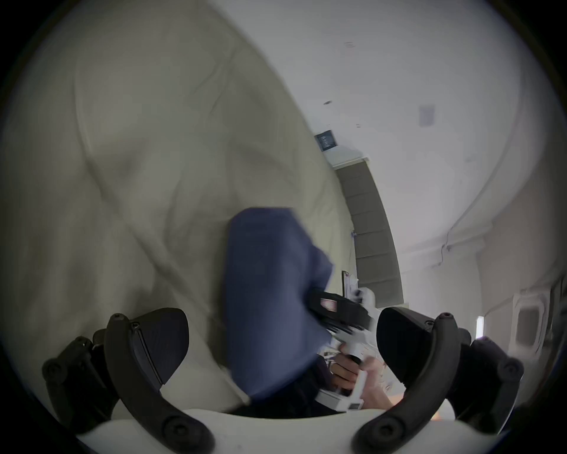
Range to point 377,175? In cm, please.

about 141.2 centimetres

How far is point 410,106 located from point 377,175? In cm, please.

about 75.4 centimetres

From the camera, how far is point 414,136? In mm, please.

about 941 millimetres

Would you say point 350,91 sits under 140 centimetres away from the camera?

yes

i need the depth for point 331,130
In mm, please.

about 1080 millimetres

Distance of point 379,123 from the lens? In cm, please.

about 94.8 centimetres

